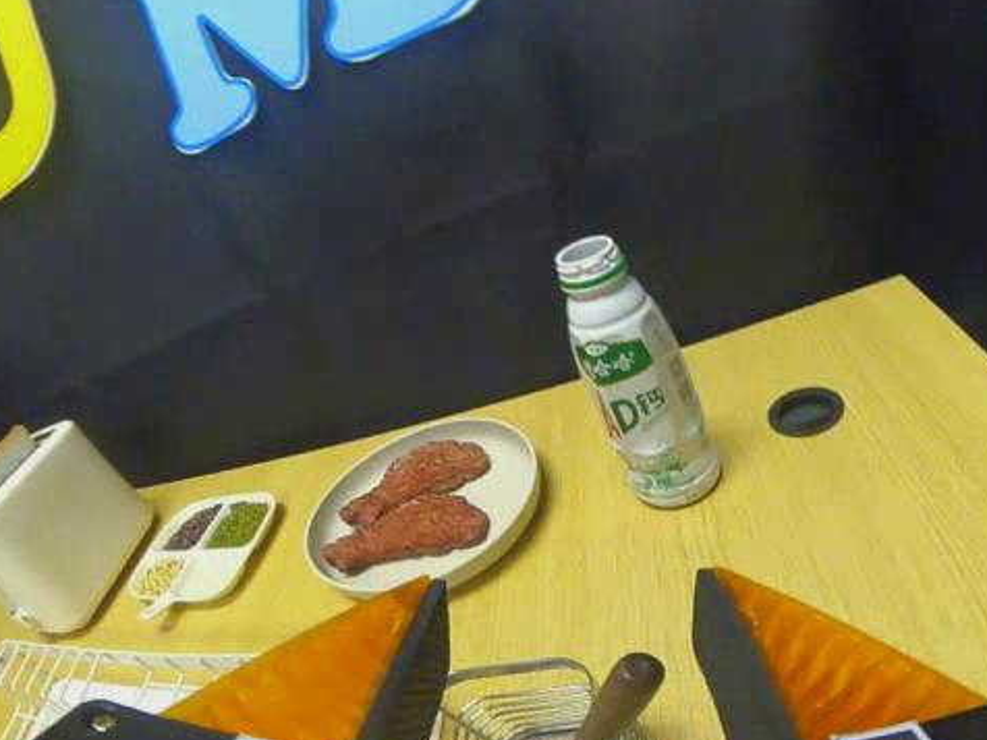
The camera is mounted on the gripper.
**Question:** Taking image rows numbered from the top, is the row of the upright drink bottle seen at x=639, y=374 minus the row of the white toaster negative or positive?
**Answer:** negative

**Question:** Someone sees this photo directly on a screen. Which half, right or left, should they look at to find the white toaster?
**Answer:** left

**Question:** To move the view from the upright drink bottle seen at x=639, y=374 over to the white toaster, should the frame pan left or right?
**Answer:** left

